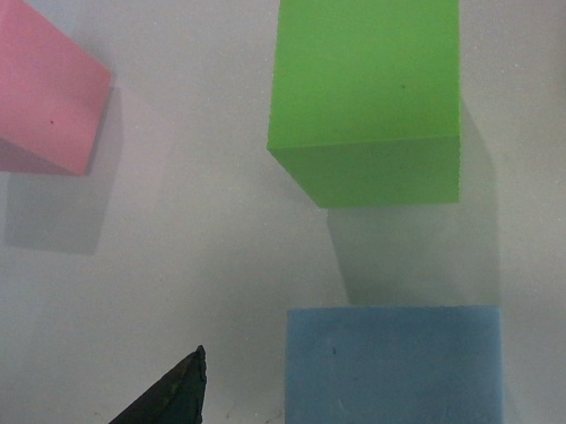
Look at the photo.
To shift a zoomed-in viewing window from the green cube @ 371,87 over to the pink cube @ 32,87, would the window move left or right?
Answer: Left
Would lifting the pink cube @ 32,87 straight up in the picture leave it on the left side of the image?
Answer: Yes
